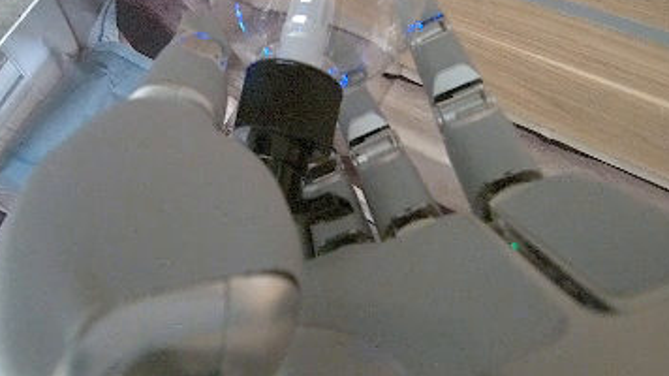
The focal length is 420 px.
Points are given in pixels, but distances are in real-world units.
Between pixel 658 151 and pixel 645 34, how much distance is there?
0.227 metres

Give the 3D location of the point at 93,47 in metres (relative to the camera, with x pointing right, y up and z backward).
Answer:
(-0.499, 0.264, -0.774)

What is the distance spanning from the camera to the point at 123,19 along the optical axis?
0.719m

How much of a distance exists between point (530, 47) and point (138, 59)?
0.626 m

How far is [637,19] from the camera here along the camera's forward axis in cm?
38.7

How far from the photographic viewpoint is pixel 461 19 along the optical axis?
0.507 m

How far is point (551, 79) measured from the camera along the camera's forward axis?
539mm

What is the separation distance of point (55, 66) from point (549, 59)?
908 mm

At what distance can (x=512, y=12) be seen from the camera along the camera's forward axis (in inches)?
17.84

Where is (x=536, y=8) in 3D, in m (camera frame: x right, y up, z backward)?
(0.192, 0.162, -0.431)

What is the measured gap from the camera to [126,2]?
0.722 metres

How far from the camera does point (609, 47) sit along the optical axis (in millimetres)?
439

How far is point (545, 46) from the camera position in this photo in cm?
48.4

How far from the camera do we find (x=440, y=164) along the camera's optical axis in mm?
635

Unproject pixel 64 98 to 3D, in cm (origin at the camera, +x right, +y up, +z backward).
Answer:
(-51.5, 15.5, -71.6)
